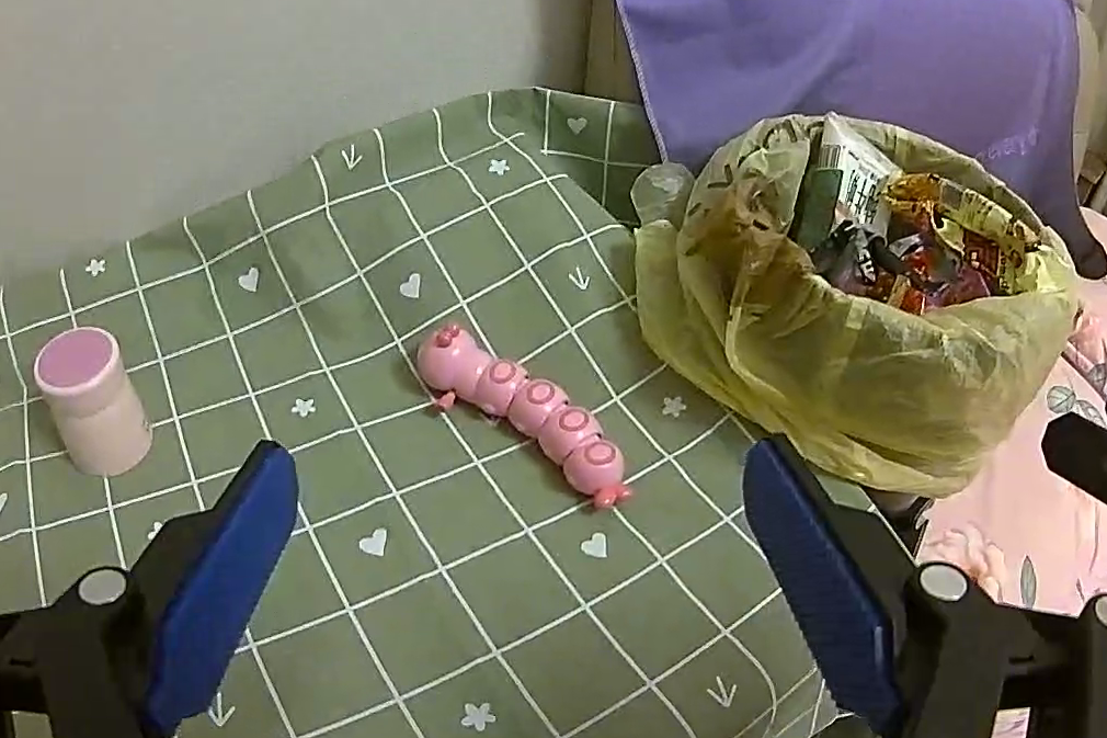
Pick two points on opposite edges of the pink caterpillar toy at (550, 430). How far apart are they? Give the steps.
True size ≈ 13.2 cm
Edge pixels: (418, 348), (624, 476)
Apparent size = √((624 − 418)² + (476 − 348)²) = 243 px
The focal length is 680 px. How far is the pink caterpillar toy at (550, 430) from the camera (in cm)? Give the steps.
Distance from the camera = focal length × true size ÷ apparent size = 680 × 13.2 ÷ 243 = 36.9 cm
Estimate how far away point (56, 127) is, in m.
0.327
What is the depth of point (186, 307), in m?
0.389
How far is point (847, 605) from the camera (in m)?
0.073
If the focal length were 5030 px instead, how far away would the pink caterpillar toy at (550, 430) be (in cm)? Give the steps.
Distance from the camera = focal length × true size ÷ apparent size = 5030 × 13.2 ÷ 243 = 273.2 cm
